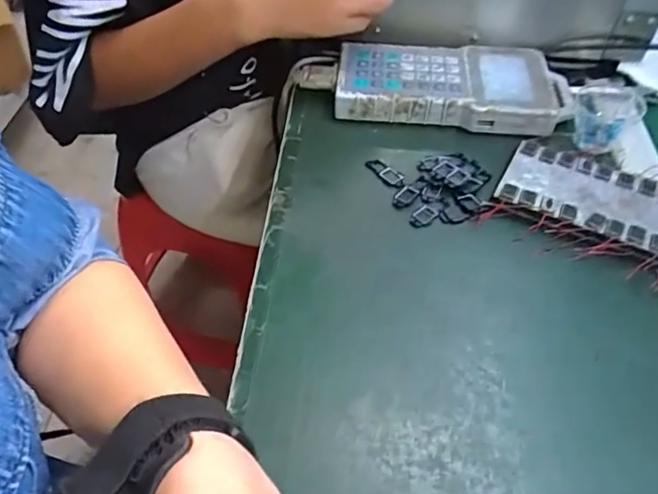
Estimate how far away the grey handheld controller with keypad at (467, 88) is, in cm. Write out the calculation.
Edges: (335, 81), (571, 94)
True size ≈ 23.2 cm
Size in pixels = √((571 − 335)² + (94 − 81)²) = 236 px
Focal length ≈ 560 px
Depth = focal length × true size / size in pixels = 560 × 23.2 / 236 = 55.1 cm
